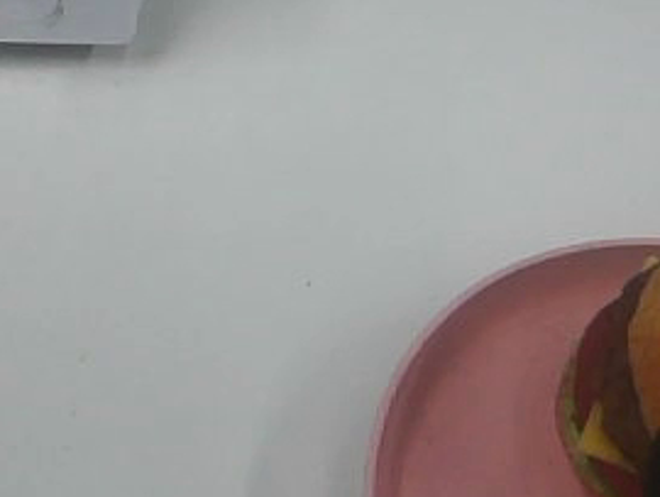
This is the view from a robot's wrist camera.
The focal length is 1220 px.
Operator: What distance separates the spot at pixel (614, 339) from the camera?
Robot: 0.353 meters
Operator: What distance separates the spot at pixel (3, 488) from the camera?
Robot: 0.387 meters
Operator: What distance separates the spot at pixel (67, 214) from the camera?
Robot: 0.464 meters
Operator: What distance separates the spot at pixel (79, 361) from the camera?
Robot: 0.419 meters
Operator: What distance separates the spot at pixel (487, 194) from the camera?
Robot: 0.473 meters
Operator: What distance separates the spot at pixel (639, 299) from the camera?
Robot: 0.346 meters
